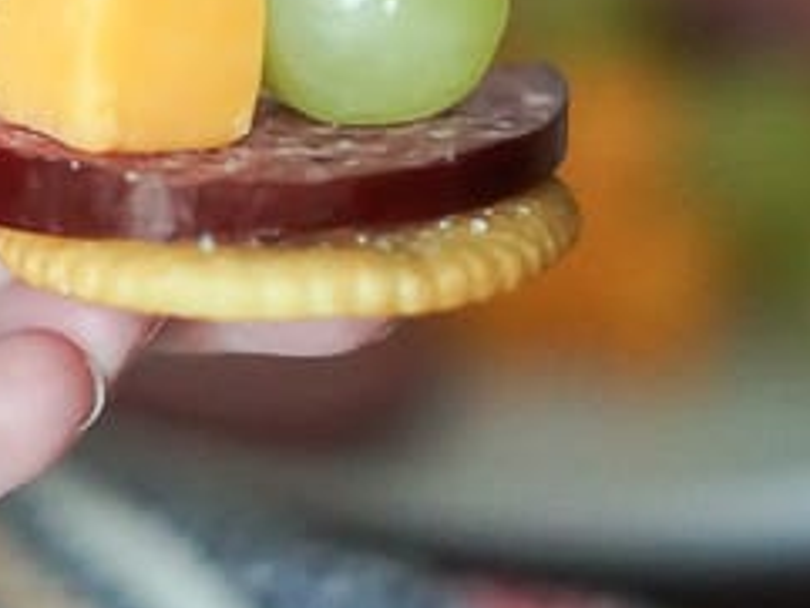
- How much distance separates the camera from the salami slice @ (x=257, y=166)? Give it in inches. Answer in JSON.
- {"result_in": 12.3}
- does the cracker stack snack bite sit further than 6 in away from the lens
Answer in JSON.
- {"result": true}
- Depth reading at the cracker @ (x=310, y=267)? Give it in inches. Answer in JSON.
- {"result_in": 12.0}
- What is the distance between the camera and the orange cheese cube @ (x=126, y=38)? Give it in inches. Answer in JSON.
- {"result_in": 12.4}
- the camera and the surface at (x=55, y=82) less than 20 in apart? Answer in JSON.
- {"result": true}
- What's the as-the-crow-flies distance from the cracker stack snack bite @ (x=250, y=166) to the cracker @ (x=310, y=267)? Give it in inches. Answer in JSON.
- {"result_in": 0.5}
